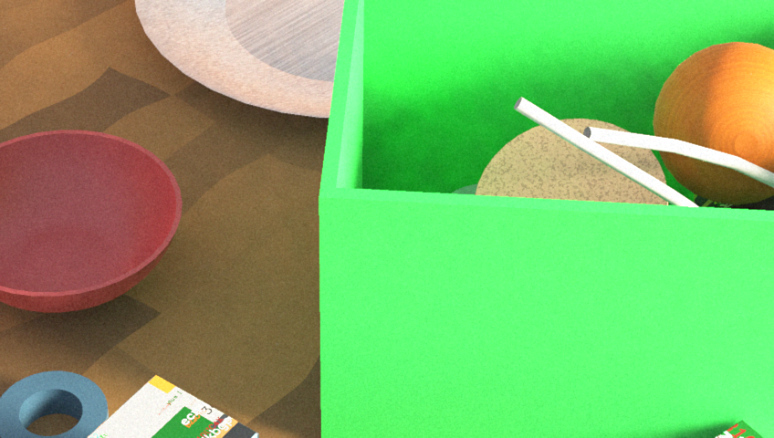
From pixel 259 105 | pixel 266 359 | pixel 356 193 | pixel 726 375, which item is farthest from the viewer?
pixel 259 105

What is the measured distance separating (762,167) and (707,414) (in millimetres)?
126

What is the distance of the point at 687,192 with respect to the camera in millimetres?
1178

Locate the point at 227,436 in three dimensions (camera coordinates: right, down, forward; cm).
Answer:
(-7.4, 10.1, 95.3)

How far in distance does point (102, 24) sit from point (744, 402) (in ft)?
1.672

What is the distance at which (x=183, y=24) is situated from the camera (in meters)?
1.286

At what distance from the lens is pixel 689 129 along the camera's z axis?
102.9 cm

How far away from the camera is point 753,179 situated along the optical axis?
1.032 meters

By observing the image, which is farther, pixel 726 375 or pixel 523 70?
pixel 523 70

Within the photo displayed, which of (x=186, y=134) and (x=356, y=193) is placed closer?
(x=356, y=193)

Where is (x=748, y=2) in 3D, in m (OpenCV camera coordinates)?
(0.191, -0.114, 1.085)

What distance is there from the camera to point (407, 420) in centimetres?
103.6

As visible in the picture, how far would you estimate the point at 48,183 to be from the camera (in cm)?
116.9

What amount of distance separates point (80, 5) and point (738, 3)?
0.450 meters

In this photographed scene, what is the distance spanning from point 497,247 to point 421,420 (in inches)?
4.98

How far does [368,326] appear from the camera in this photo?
0.992 m

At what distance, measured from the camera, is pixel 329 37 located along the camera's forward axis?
1.293 meters
